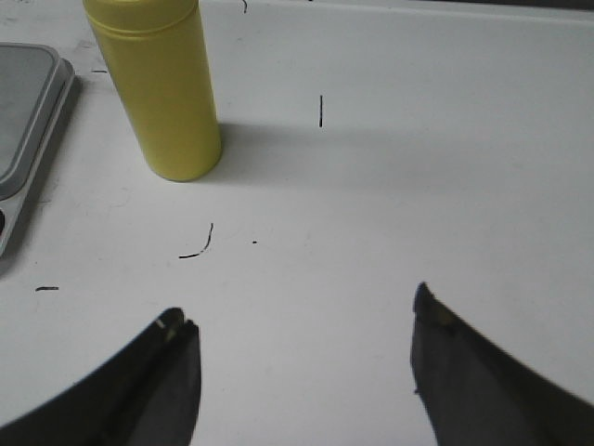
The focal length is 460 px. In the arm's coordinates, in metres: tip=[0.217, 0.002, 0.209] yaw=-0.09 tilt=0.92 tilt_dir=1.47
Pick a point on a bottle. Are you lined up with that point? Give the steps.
Bottle: at (158, 84)
Going straight down, the gripper lands at: (301, 434)
Offset right in the picture ≈ -0.083 m
Offset up in the picture ≈ 0.178 m
Picture right, in the arm's axes = (cos(yaw), sin(yaw)) = (cos(-0.09), sin(-0.09)) = (0.996, -0.090)
Picture up, in the arm's axes = (-sin(yaw), cos(yaw)) = (0.090, 0.996)
Move = offset right × picture right + offset up × picture up = -0.083 × (0.996, -0.090) + 0.178 × (0.090, 0.996) = (-0.067, 0.185) m
New position = tip + move = (0.217, 0.002) + (-0.067, 0.185) = (0.150, 0.187) m
Distance to move = √((-0.067)² + 0.185²) = 0.197 m
Lined up (within 0.02 m)? 0.197 ≥ 0.02, so no
